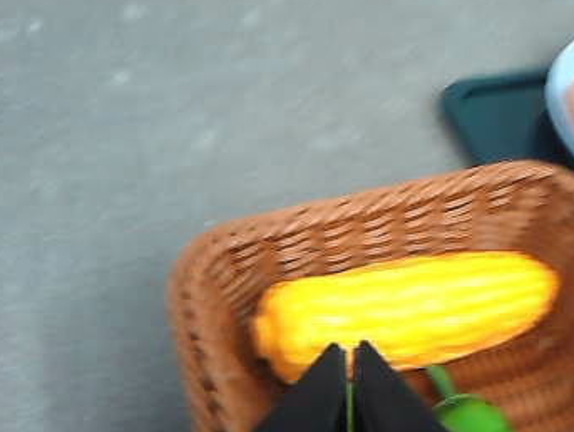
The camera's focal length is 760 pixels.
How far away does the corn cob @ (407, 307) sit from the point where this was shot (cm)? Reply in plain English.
Roughly 31.3 cm.
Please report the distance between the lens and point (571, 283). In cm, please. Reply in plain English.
34.3 cm or so.
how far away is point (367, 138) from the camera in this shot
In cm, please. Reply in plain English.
Its depth is about 46.7 cm.
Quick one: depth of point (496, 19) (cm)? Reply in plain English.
The camera is 55.3 cm from point (496, 19).
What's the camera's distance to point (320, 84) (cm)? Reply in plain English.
Maybe 50.2 cm.
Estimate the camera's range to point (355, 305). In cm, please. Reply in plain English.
Around 30.9 cm.
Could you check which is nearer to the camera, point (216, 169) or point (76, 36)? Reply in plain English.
Point (216, 169) is the nearer one.
